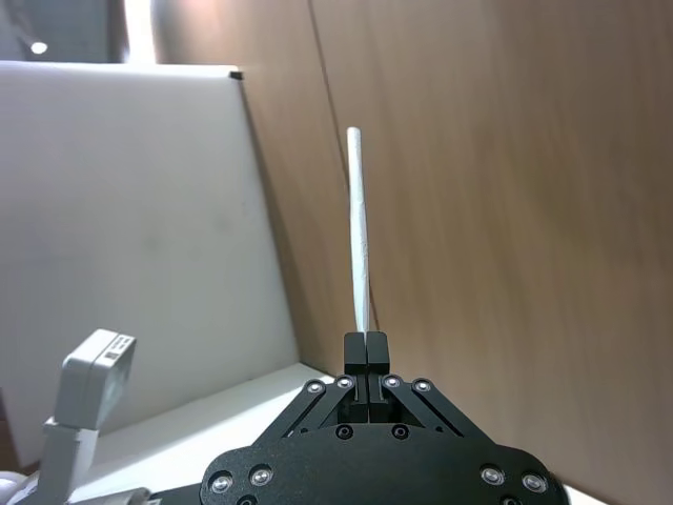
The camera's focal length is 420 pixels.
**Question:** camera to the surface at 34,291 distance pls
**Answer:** Around 66.3 cm.

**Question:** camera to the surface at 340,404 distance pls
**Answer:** Around 13.9 cm.

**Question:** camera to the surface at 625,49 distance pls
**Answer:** Around 28.1 cm.

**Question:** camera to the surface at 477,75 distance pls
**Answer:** Around 38.1 cm.

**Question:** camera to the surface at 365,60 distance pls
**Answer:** Around 51.1 cm.

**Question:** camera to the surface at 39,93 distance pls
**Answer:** Around 67.2 cm.

